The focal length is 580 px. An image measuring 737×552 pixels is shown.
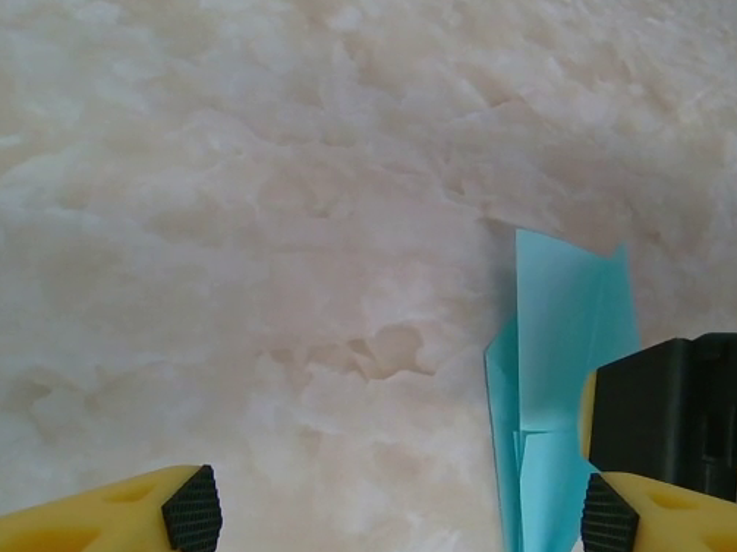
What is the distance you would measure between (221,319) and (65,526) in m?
0.18

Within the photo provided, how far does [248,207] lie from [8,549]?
221 millimetres

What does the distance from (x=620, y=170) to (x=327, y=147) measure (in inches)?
8.41

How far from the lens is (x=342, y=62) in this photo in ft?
1.10

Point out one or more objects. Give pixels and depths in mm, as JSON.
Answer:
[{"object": "desk", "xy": [233, 153], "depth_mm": 287}, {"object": "paper plane", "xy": [554, 374], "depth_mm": 291}]

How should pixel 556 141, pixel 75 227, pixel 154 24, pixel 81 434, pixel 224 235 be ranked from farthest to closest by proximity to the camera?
pixel 556 141 > pixel 154 24 > pixel 224 235 > pixel 75 227 > pixel 81 434

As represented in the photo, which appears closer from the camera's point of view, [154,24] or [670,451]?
[670,451]

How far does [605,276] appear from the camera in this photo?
32.7 cm

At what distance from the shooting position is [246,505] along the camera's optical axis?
0.23 m

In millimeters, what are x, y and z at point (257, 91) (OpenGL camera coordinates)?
(-58, 96, -306)

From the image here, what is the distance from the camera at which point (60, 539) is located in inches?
2.89

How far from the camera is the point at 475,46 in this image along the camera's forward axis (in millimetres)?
384

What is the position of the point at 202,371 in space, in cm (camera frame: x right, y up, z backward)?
(-6.9, -4.0, -24.4)

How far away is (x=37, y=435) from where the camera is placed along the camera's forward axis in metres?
0.21

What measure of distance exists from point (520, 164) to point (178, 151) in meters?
0.20

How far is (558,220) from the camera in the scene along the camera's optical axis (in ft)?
1.16

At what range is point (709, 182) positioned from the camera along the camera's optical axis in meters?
0.43

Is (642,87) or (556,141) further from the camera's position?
(642,87)
